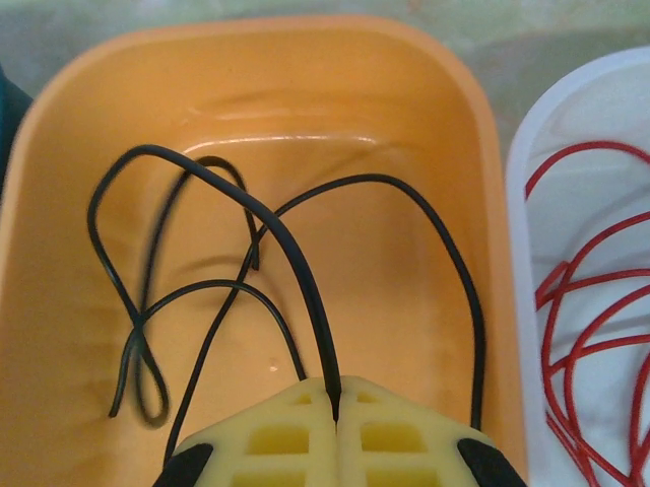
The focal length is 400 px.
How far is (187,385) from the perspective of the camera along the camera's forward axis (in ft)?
0.576

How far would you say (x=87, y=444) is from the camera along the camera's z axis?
0.525 ft

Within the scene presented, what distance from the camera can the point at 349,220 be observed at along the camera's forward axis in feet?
0.596

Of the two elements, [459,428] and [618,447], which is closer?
[459,428]

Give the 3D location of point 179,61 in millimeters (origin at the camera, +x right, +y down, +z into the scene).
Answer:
(-55, -68, 146)

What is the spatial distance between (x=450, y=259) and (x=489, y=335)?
0.145ft

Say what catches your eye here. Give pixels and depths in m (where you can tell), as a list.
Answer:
- white tray (528, 162)
- black cable (295, 254)
- orange tray (335, 91): 0.160 m
- red cable (594, 327)

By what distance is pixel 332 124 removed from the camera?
18.0 cm

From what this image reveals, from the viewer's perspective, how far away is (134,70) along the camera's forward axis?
14.6 centimetres

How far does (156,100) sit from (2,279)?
8.6cm

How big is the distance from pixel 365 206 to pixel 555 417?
0.116m

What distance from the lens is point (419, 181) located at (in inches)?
6.85

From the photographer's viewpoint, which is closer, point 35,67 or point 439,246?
point 439,246

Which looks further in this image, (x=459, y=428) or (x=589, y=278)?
(x=589, y=278)

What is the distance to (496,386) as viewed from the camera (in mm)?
111

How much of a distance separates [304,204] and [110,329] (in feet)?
0.338

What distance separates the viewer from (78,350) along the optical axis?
158 mm

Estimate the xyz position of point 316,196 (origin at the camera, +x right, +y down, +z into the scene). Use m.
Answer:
(-0.005, -0.022, 0.186)
